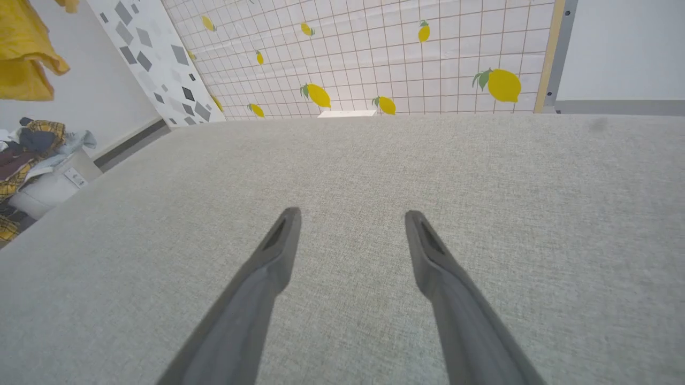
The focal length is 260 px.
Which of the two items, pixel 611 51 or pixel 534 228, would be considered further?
pixel 611 51

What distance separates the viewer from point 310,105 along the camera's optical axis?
1.001m

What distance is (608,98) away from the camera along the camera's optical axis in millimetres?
751

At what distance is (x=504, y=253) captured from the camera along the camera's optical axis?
160 mm

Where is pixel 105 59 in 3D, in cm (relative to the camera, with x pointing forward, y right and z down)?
(151.7, -143.4, -79.3)

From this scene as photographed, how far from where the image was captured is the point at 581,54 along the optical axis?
0.714 meters

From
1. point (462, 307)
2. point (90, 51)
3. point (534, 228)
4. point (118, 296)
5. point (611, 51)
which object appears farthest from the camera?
point (90, 51)

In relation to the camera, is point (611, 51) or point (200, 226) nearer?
point (200, 226)

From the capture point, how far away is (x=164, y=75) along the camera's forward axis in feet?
4.057

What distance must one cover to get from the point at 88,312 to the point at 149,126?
2.052 metres

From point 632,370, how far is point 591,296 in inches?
1.37

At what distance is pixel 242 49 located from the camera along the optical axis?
960 millimetres

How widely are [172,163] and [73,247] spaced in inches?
6.13

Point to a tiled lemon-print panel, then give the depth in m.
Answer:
(374,59), 0.788 m

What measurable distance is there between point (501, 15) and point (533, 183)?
0.606 meters

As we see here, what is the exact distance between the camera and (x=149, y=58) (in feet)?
3.925

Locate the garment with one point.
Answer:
(27, 48)

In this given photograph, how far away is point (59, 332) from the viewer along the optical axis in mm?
200

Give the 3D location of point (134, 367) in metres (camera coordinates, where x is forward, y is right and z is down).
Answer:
(0.162, -0.134, 0.113)
